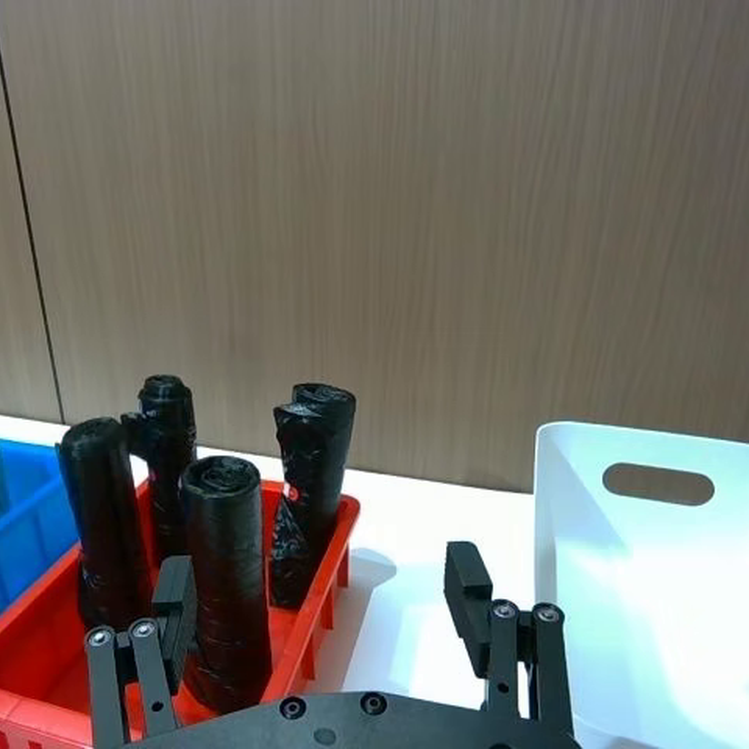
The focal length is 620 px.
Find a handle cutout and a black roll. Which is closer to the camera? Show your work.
Handle cutout: pixel (629, 479), depth ≈ 57.4 cm
Black roll: pixel (113, 585), depth ≈ 39.5 cm
Depths: 39.5 < 57.4
Closer: black roll
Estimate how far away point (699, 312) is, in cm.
50.7
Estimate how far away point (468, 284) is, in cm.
55.8
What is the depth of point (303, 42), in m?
0.529
